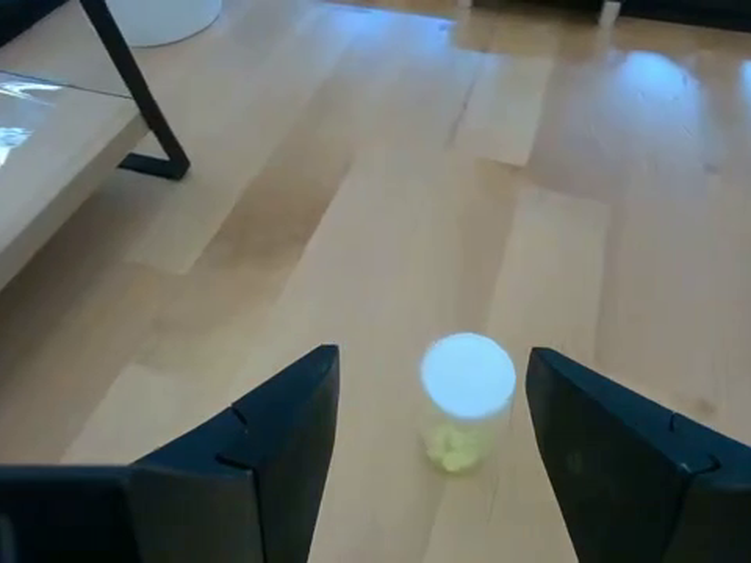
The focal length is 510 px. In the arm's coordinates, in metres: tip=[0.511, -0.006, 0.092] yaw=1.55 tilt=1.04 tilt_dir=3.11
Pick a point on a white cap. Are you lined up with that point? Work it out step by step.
White cap: at (467, 368)
Spot straight below the gripper: (415, 501)
Error right in the image ≈ 0.012 m
Error up in the image ≈ 0.019 m
Image right, in the arm's axes = (cos(yaw), sin(yaw)) = (cos(1.55), sin(1.55)) = (0.021, 1.000)
Image up, in the arm's axes = (-sin(yaw), cos(yaw)) = (-1.000, 0.021)
Move = error right × image right + error up × image up = 0.012 × (0.021, 1.000) + 0.019 × (-1.000, 0.021) = (-0.019, 0.012) m
New position = tip + move = (0.511, -0.006) + (-0.019, 0.012) = (0.492, 0.006) m
Distance to move = √((-0.019)² + 0.012²) = 0.022 m
Lined up (within 0.02 m)? 0.022 ≥ 0.02, so no
